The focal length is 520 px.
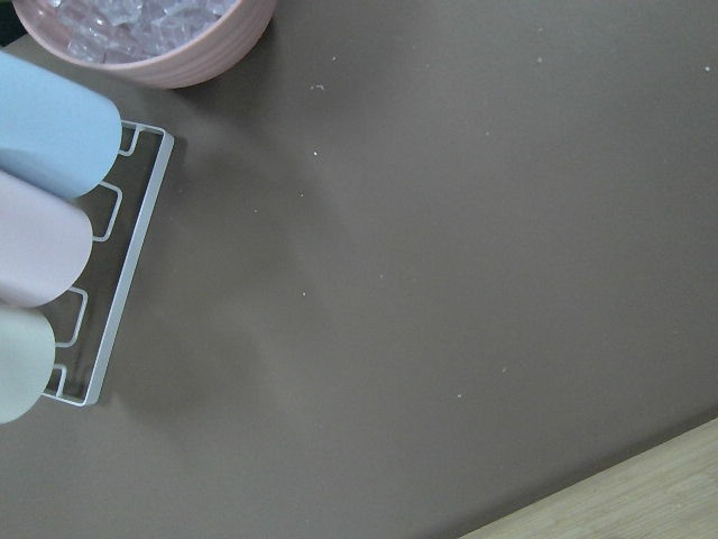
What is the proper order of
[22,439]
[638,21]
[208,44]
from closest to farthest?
1. [208,44]
2. [638,21]
3. [22,439]

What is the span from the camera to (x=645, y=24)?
37.2 cm

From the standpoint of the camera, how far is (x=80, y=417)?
0.407m

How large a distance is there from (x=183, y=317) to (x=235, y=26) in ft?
0.702

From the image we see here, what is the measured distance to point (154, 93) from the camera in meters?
0.436

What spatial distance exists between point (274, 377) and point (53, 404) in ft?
0.606

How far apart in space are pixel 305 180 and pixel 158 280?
14.0 centimetres

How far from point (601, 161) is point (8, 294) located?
38.7 centimetres

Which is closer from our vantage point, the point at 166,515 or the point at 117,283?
the point at 166,515

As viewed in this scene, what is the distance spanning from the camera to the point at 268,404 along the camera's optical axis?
1.254ft

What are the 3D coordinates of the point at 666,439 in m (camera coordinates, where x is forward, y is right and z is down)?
(0.324, 0.191, 0.104)

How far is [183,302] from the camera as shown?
1.331 ft

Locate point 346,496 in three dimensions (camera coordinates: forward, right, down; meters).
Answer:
(0.363, -0.009, 0.156)

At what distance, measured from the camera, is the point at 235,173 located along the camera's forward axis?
41.3cm

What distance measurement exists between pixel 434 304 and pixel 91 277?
0.273 metres

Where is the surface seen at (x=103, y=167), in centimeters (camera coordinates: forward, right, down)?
(31.6, -15.5, -6.3)

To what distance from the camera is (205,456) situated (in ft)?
1.264

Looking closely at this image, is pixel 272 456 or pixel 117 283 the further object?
pixel 117 283

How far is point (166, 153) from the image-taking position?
422mm

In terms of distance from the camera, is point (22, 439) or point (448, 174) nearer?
point (448, 174)

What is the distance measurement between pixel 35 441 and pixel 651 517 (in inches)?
17.44

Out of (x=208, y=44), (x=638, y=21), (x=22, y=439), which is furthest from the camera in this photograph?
(x=22, y=439)

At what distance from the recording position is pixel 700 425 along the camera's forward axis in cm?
31.9
